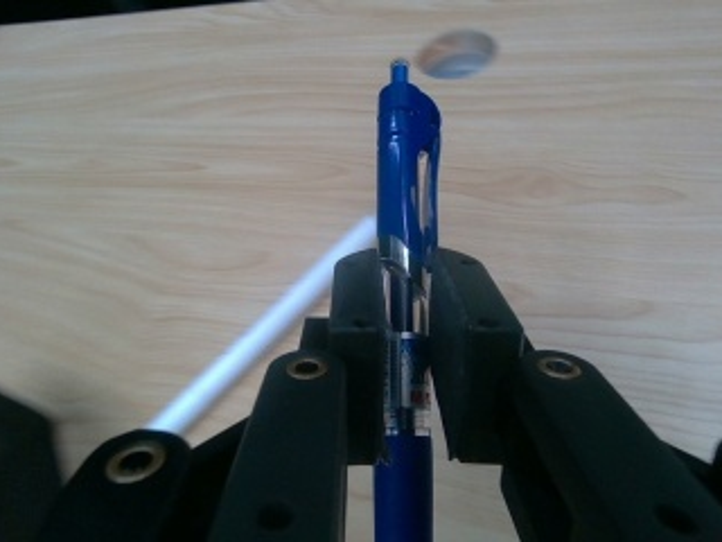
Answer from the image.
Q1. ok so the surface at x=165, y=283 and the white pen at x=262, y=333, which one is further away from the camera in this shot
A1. That's the surface at x=165, y=283.

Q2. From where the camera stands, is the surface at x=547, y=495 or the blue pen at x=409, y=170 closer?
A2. The surface at x=547, y=495, I think.

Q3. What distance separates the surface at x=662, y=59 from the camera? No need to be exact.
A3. It's about 26 cm away.

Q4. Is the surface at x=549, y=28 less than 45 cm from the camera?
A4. Yes

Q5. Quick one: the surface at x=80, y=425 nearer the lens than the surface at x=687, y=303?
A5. No

